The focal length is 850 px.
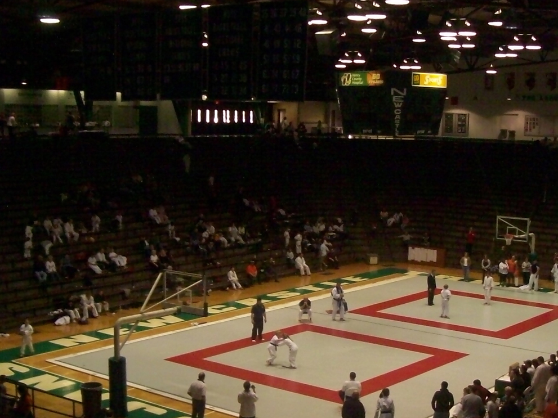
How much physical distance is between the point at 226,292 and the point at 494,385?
12881 mm

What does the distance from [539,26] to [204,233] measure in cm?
1634

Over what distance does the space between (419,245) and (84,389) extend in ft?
74.6

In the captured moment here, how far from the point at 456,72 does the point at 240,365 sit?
29.3 meters

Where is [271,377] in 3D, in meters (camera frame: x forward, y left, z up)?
(19.58, 0.17, -3.91)

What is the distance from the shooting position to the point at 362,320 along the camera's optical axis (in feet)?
84.5

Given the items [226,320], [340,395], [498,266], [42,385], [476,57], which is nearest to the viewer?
[340,395]

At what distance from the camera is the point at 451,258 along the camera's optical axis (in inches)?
1416

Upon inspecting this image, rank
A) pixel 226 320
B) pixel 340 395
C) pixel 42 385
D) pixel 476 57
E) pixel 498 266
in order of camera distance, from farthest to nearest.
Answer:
1. pixel 476 57
2. pixel 498 266
3. pixel 226 320
4. pixel 42 385
5. pixel 340 395

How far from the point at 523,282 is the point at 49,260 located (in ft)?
56.7

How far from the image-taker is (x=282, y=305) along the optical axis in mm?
27949

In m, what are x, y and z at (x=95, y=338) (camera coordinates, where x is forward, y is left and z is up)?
(23.62, 5.05, -3.59)

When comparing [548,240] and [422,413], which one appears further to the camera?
[548,240]

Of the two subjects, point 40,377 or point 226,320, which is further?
point 226,320

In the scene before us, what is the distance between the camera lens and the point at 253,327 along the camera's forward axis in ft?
76.5

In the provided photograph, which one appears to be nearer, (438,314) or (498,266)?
(438,314)

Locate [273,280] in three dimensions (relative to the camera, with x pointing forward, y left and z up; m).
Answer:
(32.28, 0.19, -2.72)

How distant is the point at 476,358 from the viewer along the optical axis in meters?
21.4

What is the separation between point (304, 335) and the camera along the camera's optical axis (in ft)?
78.0

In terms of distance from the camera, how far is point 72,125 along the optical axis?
130 feet

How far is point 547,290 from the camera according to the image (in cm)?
3087

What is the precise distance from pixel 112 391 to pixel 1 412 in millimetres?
2635

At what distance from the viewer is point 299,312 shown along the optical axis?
2569 cm
